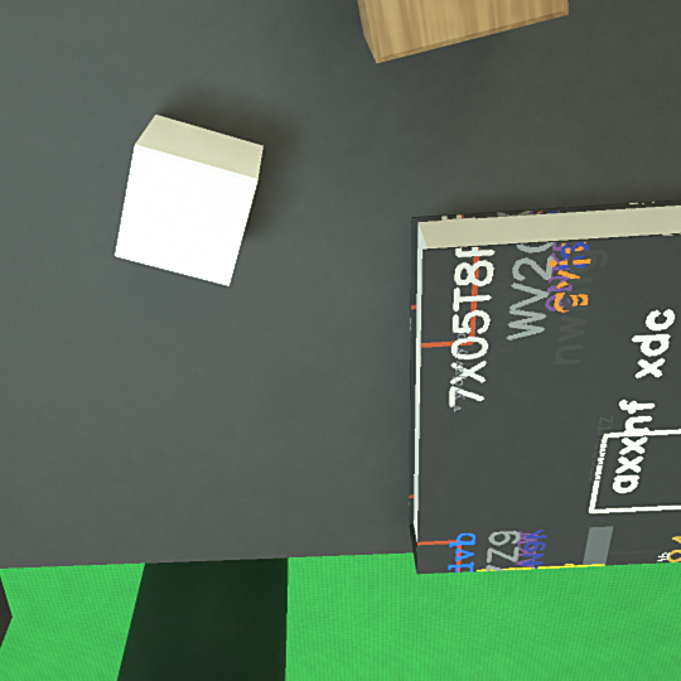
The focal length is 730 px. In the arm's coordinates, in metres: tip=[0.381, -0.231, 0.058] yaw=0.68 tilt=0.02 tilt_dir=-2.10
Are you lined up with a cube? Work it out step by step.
Cube: pixel (188, 199)
Going straight down, the gripper lands at: (330, 189)
Offset right in the image ≈ -0.039 m
Offset up in the image ≈ 0.009 m
Image right, in the arm's axes = (cos(yaw), sin(yaw)) = (cos(0.68), sin(0.68)) = (0.778, 0.629)
Image up, in the arm's axes = (-sin(yaw), cos(yaw)) = (-0.629, 0.778)
Move = offset right × image right + offset up × image up = -0.039 × (0.778, 0.629) + 0.009 × (-0.629, 0.778) = (-0.036, -0.018) m
Goal = tip + move = (0.381, -0.231) + (-0.036, -0.018) = (0.345, -0.249) m
Length of the move = √((-0.036)² + (-0.018)²) = 0.040 m
Lined up (within 0.02 m)? 0.040 ≥ 0.02, so no
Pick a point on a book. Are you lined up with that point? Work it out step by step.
Book: pixel (582, 385)
Going straight down, the gripper lands at: (330, 189)
Offset right in the image ≈ 0.081 m
Offset up in the image ≈ -0.056 m
Image right, in the arm's axes = (cos(yaw), sin(yaw)) = (cos(0.68), sin(0.68)) = (0.778, 0.629)
Image up, in the arm's axes = (-sin(yaw), cos(yaw)) = (-0.629, 0.778)
Move = offset right × image right + offset up × image up = 0.081 × (0.778, 0.629) + (-0.056) × (-0.629, 0.778) = (0.098, 0.007) m
Goal = tip + move = (0.381, -0.231) + (0.098, 0.007) = (0.479, -0.224) m
Length of the move = √(0.098² + 0.007²) = 0.098 m
Lined up (within 0.02 m)? 0.098 ≥ 0.02, so no
